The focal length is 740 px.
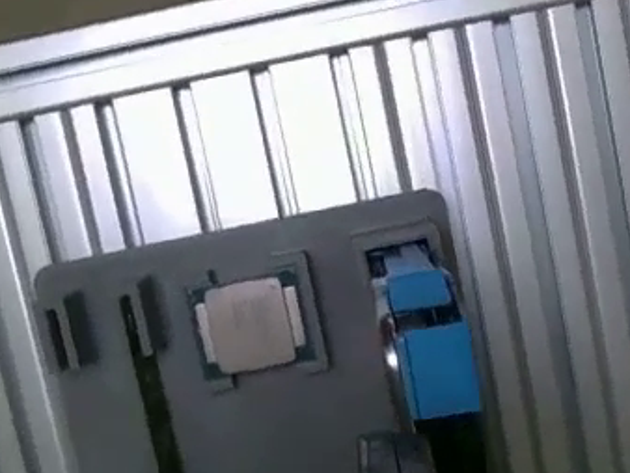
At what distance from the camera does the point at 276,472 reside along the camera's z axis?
1.207ft

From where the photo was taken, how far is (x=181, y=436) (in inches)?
14.51

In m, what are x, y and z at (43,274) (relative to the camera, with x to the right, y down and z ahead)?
(-0.133, 0.019, 0.365)

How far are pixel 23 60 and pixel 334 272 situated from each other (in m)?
0.184

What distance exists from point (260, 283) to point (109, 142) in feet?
0.345

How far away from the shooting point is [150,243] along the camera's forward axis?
36.6 centimetres

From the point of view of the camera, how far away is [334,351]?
359 millimetres

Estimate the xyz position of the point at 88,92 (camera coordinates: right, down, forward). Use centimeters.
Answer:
(-11.1, -7.1, 36.5)

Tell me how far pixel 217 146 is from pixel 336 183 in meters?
0.061

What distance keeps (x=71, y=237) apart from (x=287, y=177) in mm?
112

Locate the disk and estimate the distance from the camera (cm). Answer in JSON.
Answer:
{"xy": [433, 367], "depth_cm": 20.7}

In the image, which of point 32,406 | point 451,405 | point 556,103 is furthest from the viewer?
point 32,406

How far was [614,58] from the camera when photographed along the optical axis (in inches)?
13.77

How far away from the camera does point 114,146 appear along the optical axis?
0.369m

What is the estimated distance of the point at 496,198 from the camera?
35.9 cm

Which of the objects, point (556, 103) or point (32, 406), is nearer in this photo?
point (556, 103)

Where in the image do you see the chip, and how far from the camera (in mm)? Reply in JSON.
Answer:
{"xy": [252, 323], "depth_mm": 349}

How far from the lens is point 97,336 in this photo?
0.362 metres

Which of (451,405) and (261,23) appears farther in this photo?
(261,23)
